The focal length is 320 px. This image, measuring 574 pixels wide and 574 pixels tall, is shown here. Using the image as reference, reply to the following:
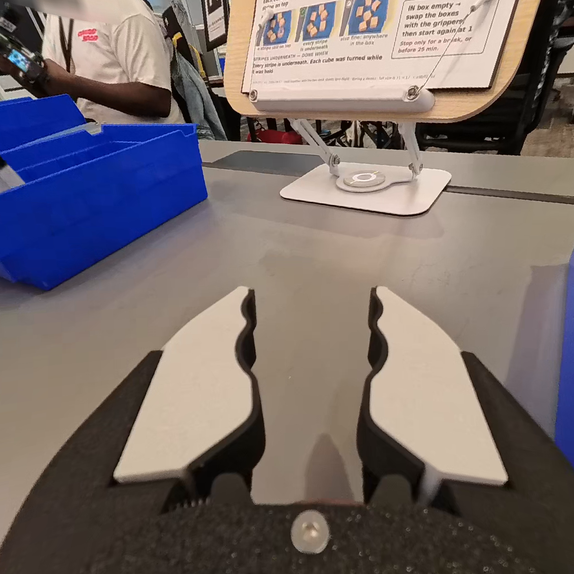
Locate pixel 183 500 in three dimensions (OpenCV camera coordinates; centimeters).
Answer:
(-2.0, 4.3, 6.2)

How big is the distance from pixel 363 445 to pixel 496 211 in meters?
0.399

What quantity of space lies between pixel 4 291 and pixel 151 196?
195 mm

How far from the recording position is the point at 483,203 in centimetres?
38.9

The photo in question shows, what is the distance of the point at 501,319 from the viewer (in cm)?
23.1

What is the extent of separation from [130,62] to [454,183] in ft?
3.936

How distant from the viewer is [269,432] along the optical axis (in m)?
0.189

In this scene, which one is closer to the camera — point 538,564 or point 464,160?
point 538,564

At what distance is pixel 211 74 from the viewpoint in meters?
2.485

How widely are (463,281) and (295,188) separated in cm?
31.2

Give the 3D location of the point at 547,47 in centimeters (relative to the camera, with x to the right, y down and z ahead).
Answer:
(100.4, -90.9, 120.6)

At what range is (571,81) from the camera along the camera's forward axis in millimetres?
4102

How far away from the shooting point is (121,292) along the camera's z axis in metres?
0.346

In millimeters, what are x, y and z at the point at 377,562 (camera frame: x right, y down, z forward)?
(13, 40, 42)

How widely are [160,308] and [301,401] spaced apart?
17.7 cm

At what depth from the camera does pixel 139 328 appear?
0.957 ft

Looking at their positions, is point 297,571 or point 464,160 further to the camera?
point 464,160

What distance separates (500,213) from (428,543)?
0.417m

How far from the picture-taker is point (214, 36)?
1202 millimetres

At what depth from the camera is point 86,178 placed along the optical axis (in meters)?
0.369
